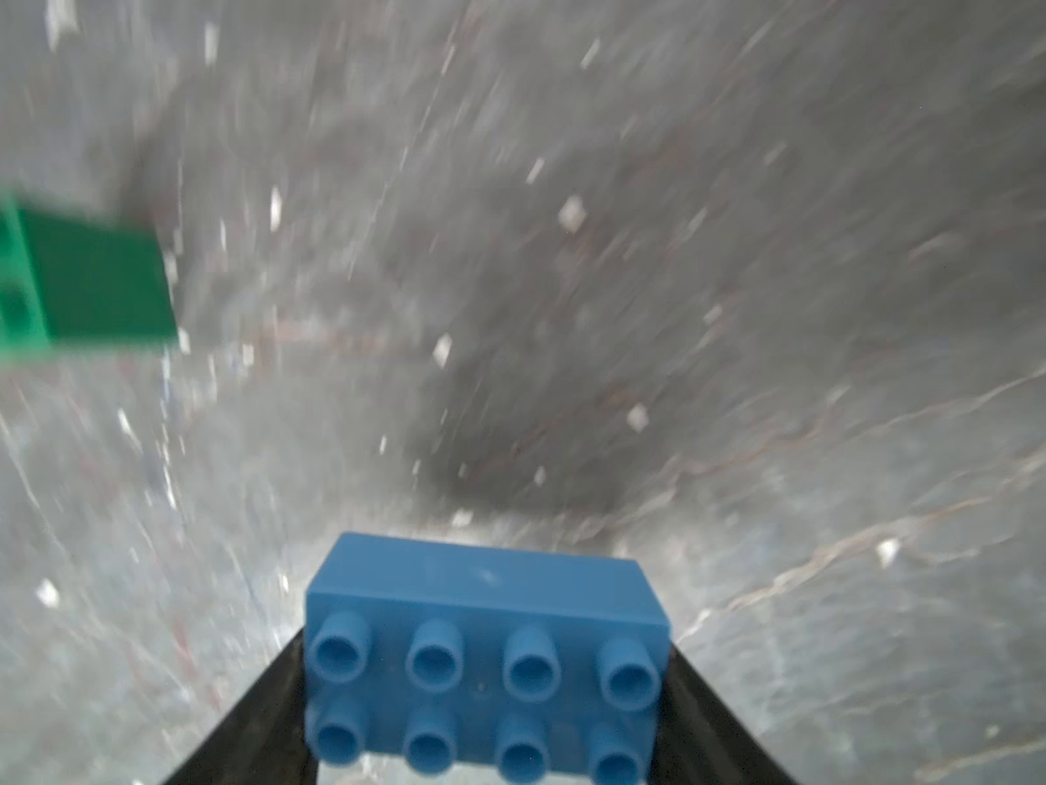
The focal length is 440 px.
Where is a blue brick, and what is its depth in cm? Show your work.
Pixel: (481, 655)
Opposite edges: (304, 645), (661, 680)
Size in pixels = √((661 − 304)² + (680 − 645)²) = 359 px
True size ≈ 5.7 cm
Distance from the camera = focal length × true size / size in pixels = 440 × 5.7 / 359 = 7.0 cm
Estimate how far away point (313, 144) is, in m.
0.126
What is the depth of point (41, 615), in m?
0.150
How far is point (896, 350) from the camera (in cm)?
12.0
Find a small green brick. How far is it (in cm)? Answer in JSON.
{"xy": [67, 279], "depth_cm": 10.4}
